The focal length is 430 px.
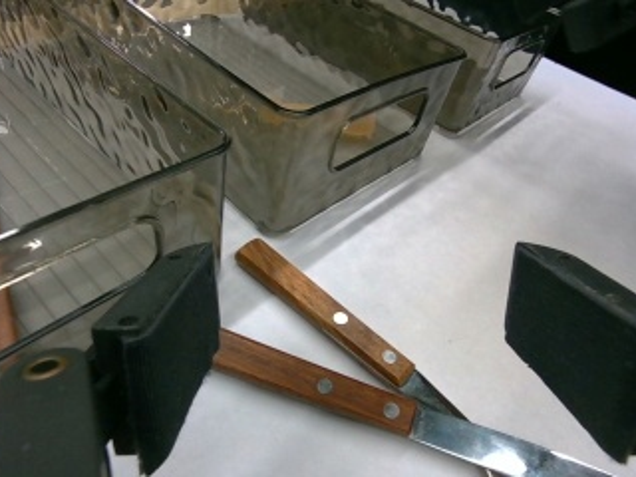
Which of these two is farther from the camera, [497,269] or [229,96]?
[497,269]

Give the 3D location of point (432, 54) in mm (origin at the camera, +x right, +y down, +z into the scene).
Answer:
(74, -119, 277)

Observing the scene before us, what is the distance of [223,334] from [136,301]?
10.5cm

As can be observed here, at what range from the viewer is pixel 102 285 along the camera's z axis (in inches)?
7.50

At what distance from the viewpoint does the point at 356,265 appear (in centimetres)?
23.0

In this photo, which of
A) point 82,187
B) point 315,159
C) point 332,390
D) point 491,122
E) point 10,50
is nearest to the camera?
point 332,390

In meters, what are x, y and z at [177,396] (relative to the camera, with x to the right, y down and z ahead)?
(-0.025, 0.028, 0.076)

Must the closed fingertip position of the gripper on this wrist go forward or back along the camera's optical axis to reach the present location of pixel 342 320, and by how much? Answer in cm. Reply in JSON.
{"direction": "forward", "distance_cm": 7.6}

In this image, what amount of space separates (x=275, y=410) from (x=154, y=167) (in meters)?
0.127

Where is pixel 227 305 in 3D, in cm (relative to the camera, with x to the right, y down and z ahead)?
(-4.1, 3.1, 19.9)

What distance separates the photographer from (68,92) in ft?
0.804

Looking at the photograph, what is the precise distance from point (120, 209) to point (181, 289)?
6.9 cm

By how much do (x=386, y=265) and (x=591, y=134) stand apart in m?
0.293

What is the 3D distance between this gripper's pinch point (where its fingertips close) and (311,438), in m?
0.087

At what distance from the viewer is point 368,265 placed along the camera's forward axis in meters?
0.231

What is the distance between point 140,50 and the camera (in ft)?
0.779

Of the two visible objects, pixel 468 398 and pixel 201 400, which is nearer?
pixel 201 400

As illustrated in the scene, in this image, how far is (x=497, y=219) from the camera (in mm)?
279

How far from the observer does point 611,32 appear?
7.45 inches

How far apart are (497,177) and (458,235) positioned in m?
0.082

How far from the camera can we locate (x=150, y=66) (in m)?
0.238

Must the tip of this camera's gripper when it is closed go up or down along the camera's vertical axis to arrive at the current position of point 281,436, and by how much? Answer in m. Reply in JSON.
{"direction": "down", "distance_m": 0.067}

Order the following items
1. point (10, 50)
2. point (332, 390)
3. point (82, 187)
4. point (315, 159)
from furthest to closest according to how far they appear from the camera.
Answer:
point (10, 50) > point (82, 187) > point (315, 159) > point (332, 390)

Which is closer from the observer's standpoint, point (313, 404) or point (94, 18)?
point (313, 404)

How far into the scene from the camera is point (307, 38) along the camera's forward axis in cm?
34.8

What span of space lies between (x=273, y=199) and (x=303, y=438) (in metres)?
0.109

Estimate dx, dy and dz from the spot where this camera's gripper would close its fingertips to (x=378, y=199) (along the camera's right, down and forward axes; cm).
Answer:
(2.6, -3.2, 15.7)
